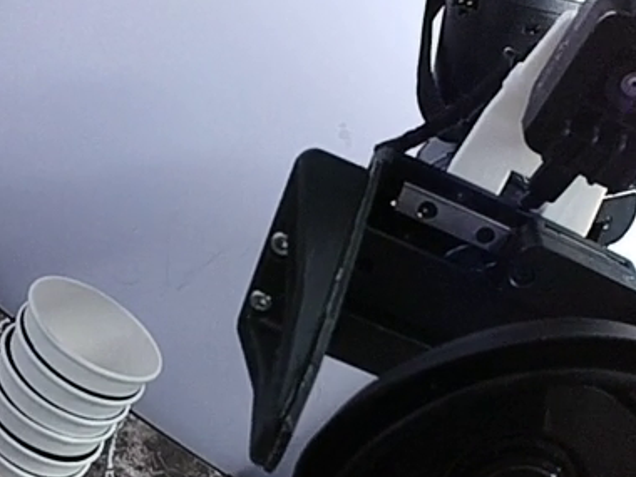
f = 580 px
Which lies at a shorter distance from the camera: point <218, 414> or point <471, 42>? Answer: Point <471, 42>.
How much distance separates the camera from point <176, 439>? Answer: 687 millimetres.
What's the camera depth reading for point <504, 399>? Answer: 92 millimetres.
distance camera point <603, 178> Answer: 144 millimetres.
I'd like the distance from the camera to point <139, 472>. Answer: 520 millimetres.
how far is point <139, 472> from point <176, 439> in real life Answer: 168 millimetres.
